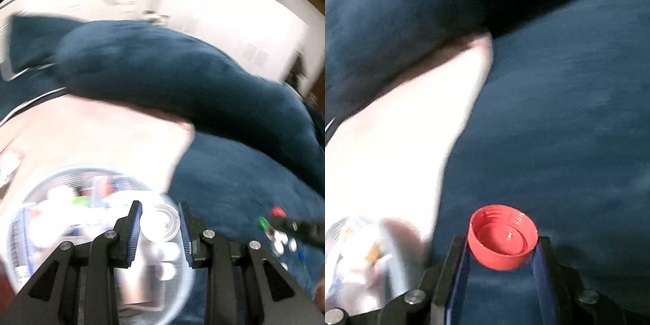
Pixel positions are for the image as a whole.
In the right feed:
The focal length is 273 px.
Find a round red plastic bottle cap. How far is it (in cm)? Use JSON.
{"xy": [504, 238], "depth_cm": 12.2}
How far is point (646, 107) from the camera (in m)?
0.248
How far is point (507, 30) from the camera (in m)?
0.416
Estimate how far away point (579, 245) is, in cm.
23.1
